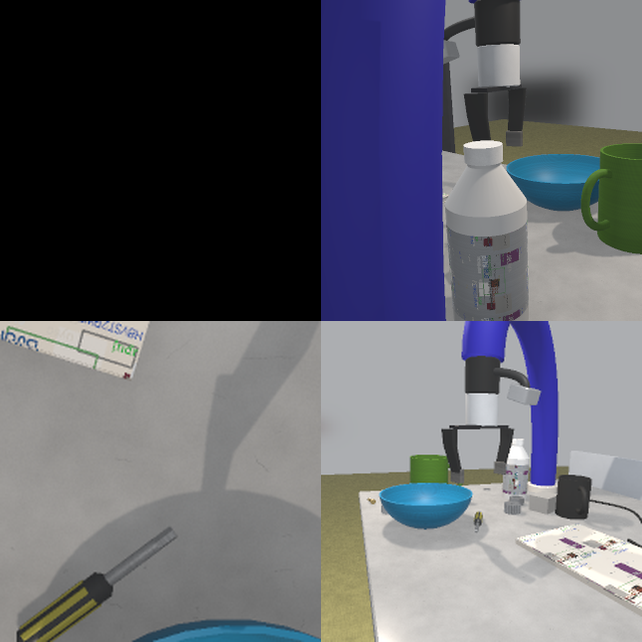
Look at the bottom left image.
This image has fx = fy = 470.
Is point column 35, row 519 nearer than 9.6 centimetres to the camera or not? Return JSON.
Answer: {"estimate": false}
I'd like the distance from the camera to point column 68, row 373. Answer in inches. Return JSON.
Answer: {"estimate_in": 8.4}
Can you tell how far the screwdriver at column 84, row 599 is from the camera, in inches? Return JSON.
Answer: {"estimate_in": 8.3}
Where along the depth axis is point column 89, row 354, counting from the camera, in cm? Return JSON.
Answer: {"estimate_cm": 20.5}
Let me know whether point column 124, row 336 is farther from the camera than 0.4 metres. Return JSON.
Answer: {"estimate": false}
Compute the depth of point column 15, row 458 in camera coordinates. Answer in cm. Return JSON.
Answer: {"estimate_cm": 21.3}
